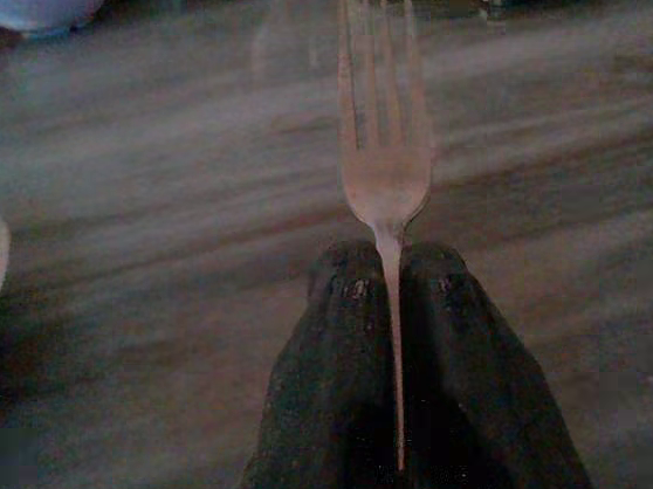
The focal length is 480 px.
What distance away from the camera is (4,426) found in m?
0.12

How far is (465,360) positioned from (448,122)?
15.1 cm

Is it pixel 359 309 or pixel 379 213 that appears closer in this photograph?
pixel 359 309

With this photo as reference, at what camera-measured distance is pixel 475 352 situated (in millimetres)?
64

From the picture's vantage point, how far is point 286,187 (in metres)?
0.17

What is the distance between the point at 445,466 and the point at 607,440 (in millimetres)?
56

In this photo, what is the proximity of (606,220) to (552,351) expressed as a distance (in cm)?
5.4

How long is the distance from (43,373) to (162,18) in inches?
12.07

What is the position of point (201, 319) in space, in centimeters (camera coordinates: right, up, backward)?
(-3.5, -2.1, -13.3)

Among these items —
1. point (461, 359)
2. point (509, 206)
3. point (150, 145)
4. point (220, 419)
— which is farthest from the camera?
point (150, 145)

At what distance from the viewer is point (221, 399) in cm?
11.4

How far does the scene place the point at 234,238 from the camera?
6.14 inches

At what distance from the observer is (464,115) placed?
197 mm

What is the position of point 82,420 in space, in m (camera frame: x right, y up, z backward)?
(-0.060, -0.043, -0.116)

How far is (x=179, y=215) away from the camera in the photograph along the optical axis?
0.553ft

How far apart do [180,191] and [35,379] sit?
0.08 m

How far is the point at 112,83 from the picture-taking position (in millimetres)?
264

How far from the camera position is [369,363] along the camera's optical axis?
63mm

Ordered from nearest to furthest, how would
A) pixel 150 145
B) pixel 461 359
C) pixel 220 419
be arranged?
pixel 461 359, pixel 220 419, pixel 150 145

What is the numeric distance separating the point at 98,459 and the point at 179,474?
2.1 centimetres

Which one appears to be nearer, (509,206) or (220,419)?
(220,419)

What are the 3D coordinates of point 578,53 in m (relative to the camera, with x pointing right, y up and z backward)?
(0.126, 0.095, -0.227)

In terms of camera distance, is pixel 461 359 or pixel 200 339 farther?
pixel 200 339
